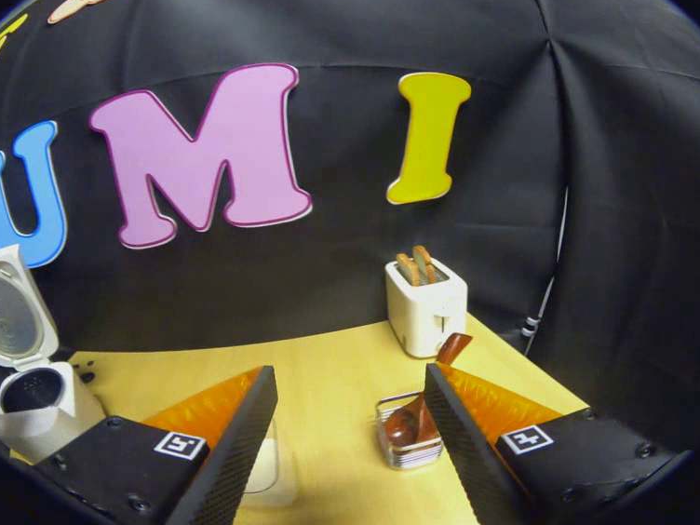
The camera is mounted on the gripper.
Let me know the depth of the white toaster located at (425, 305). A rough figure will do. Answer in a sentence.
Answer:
I'd estimate 520 millimetres.
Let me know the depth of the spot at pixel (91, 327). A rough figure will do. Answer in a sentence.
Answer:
I'd estimate 509 millimetres.
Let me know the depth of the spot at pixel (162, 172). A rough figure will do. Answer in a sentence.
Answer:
I'd estimate 396 millimetres.
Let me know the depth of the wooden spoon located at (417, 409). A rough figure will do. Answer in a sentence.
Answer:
I'd estimate 338 millimetres.
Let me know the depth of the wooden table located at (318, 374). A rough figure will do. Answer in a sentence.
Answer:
I'd estimate 565 millimetres.
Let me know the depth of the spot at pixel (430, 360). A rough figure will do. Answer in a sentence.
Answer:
I'd estimate 563 millimetres.
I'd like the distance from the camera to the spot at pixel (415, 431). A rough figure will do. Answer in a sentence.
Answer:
I'd say 310 millimetres.
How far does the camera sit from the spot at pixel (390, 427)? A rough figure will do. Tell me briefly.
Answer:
335 millimetres from the camera.
